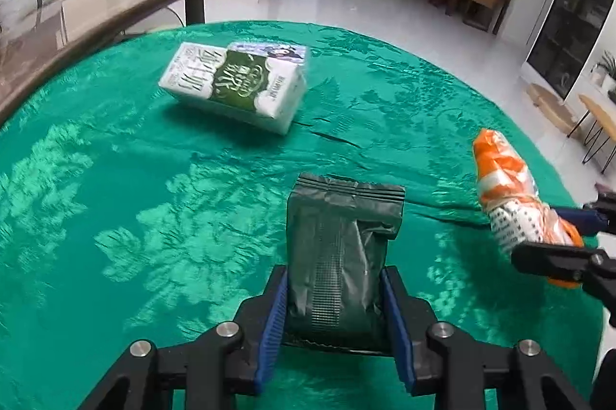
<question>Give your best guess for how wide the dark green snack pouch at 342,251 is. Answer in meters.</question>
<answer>Close to 0.038m.</answer>
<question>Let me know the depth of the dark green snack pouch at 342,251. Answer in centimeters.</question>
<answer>The depth is 11.2cm.</answer>
